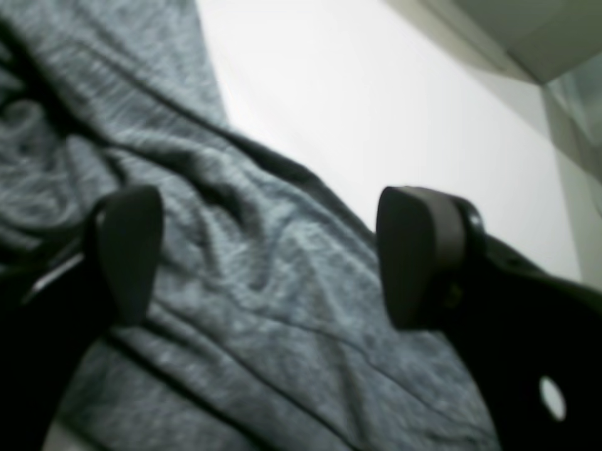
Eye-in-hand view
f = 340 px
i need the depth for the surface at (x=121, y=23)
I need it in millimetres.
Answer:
About 188 mm.
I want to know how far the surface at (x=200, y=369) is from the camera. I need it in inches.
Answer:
Approximately 6.1 in.
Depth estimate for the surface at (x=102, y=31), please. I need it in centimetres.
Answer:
The depth is 18.0 cm.
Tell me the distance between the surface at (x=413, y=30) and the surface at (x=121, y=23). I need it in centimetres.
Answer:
34.6 cm
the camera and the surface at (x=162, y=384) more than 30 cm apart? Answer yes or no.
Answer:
No.
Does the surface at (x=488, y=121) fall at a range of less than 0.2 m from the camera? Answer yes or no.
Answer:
No.
